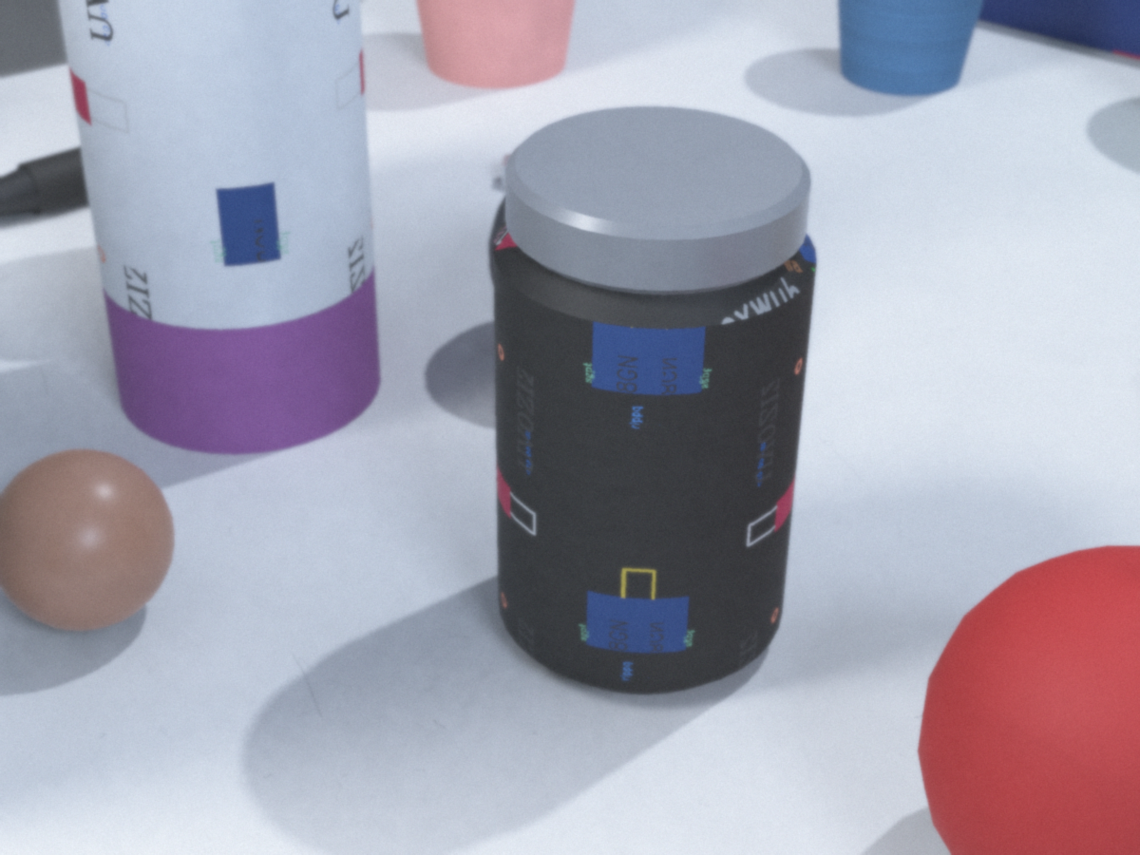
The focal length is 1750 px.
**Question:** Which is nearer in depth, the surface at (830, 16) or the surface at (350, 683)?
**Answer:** surface at (350, 683)

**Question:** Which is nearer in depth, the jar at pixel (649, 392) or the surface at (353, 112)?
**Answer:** jar at pixel (649, 392)

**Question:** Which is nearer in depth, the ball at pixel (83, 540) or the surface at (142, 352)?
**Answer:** ball at pixel (83, 540)

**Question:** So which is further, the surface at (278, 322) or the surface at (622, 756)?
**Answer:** surface at (278, 322)

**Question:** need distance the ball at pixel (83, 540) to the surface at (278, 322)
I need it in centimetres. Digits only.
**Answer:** 9.4

